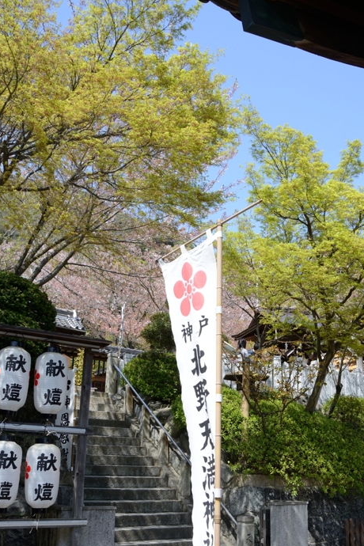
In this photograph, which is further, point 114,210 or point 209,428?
point 114,210

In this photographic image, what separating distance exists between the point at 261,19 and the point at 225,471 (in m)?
8.77

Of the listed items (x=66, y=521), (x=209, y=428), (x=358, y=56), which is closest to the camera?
(x=358, y=56)

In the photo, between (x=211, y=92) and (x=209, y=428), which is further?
(x=211, y=92)

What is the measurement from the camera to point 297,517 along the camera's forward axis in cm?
863

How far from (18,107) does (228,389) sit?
7626 mm

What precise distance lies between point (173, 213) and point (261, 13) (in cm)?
765

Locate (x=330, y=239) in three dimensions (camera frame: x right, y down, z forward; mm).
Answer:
(2973, -665, 10671)

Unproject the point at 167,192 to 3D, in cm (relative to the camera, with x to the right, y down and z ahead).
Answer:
(-26, -142, 976)

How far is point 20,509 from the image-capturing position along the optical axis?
24.8ft

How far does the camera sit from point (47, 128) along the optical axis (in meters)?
9.15

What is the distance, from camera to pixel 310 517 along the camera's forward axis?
383 inches

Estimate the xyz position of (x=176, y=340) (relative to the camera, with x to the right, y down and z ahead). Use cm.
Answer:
(-4, 51, 401)

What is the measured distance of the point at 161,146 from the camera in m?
9.33

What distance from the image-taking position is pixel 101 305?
24.2 m

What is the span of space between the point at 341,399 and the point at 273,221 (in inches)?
236

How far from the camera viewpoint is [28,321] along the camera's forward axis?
9.51 metres

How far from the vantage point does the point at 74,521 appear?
21.2ft

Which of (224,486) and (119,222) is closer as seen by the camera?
(224,486)

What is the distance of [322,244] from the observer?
10.4 metres

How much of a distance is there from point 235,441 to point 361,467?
3072 mm

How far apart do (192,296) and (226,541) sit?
7.04m

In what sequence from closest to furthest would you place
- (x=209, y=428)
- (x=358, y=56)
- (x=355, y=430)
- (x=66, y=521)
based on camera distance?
(x=358, y=56) < (x=209, y=428) < (x=66, y=521) < (x=355, y=430)
